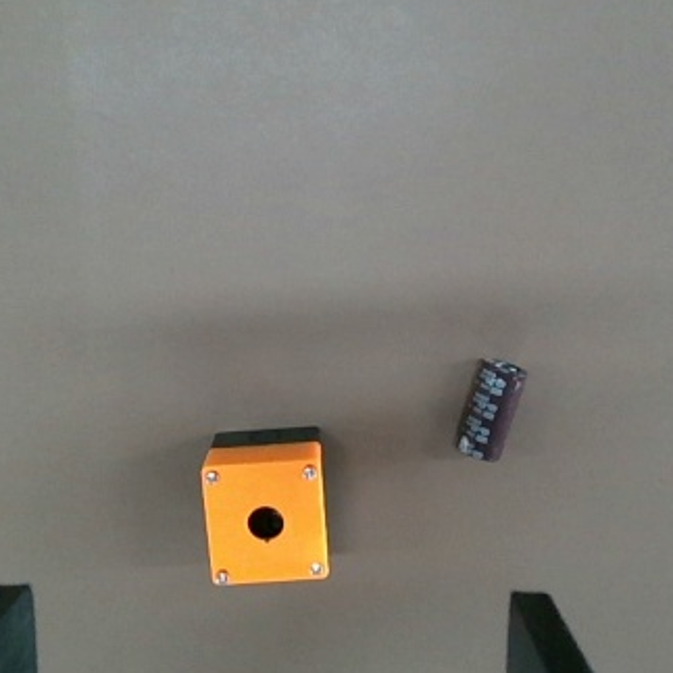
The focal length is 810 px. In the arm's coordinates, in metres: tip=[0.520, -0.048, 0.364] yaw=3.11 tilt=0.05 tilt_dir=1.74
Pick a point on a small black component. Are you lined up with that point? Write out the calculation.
Small black component: at (492, 409)
Where the gripper would land: (304, 318)
Gap right in the picture ~ 0.119 m
Gap up in the picture ~ -0.056 m
Picture right, in the arm's axes = (cos(yaw), sin(yaw)) = (cos(3.11), sin(3.11)) = (-1.000, 0.032)
Picture up, in the arm's axes = (-sin(yaw), cos(yaw)) = (-0.032, -1.000)
Move = gap right * picture right + gap up * picture up = 0.119 * (-1.000, 0.032) + (-0.056) * (-0.032, -1.000) = (-0.117, 0.060) m
New position = tip + move = (0.520, -0.048) + (-0.117, 0.060) = (0.403, 0.012) m
Length of the move = sqrt((-0.117)**2 + 0.060**2) = 0.131 m
Lined up (within 0.02 m)? 0.131 >= 0.02, so no
